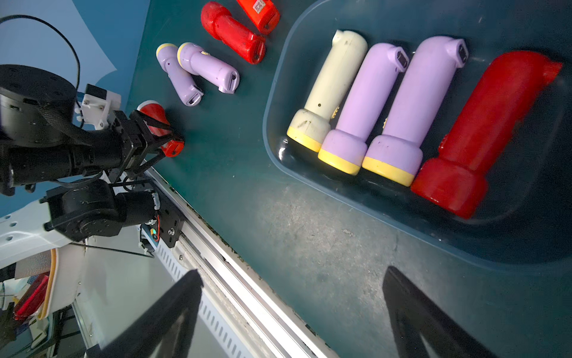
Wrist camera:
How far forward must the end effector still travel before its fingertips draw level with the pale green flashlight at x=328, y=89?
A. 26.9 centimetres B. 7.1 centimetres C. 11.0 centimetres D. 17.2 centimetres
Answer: D
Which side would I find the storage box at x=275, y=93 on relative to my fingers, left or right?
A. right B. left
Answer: B
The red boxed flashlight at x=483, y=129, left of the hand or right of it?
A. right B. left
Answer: A
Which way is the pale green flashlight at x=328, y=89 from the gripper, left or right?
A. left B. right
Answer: B
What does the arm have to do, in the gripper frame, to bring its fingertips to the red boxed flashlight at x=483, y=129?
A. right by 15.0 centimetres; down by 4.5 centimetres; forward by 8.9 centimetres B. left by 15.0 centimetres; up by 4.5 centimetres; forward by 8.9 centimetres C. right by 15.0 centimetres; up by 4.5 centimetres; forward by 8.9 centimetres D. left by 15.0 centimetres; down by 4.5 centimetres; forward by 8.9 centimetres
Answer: C
